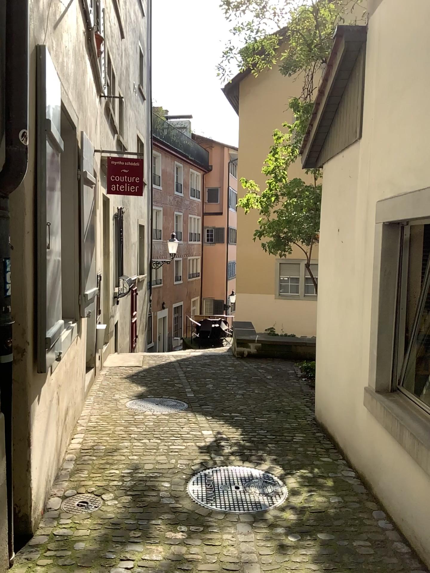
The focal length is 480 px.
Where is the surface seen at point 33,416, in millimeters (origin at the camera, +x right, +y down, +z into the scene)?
(-1020, 736, 2672)

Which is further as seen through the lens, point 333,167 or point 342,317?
point 333,167

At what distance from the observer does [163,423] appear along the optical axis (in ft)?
15.4

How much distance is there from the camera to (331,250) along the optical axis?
4.57m

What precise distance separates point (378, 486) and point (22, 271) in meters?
2.56

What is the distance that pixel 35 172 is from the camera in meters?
2.50

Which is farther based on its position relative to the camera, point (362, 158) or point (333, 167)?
point (333, 167)

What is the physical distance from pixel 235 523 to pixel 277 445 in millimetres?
1415

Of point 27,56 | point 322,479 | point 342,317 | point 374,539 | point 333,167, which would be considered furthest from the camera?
point 333,167

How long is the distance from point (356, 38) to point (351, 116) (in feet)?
1.95

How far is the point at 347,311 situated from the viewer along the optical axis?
3930 millimetres

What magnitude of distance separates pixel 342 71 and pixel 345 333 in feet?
7.33

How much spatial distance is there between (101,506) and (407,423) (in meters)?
1.93

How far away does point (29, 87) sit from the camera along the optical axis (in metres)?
2.29

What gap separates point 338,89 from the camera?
4250 millimetres

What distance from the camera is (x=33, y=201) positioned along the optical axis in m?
2.53

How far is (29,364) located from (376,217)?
2.34 m

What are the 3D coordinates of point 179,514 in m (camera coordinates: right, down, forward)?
(-0.23, 1.41, 2.94)

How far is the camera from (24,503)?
252cm

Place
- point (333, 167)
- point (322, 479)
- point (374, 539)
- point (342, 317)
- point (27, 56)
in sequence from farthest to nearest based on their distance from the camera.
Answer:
point (333, 167), point (342, 317), point (322, 479), point (374, 539), point (27, 56)

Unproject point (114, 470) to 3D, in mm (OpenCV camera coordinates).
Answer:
(-758, 1381, 3559)

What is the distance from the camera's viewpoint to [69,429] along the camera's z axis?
4.18 meters
